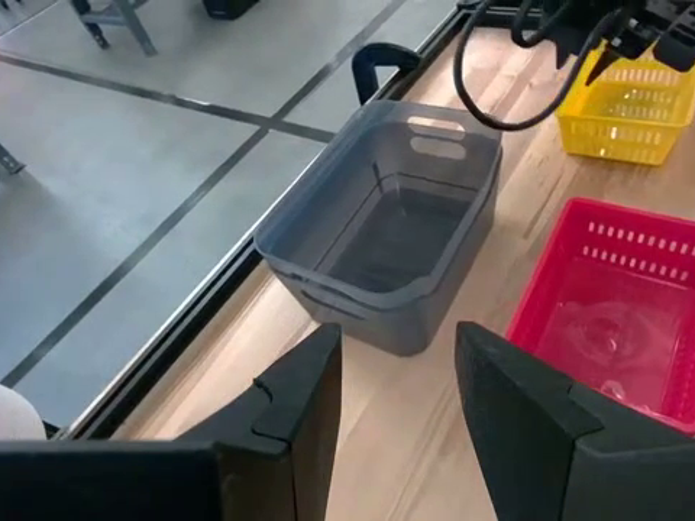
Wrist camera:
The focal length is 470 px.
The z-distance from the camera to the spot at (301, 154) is 82 in.
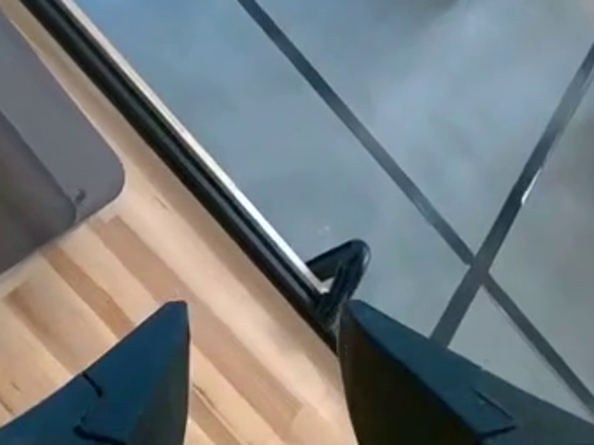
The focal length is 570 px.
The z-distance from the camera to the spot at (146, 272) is 18 in.
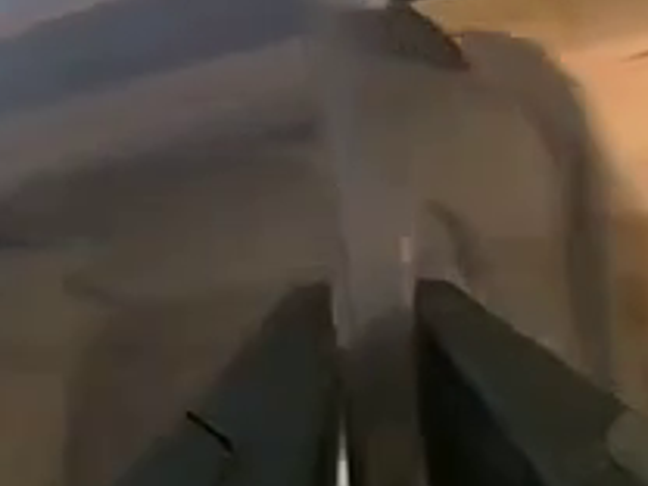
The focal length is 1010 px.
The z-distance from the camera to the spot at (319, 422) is 3 in.
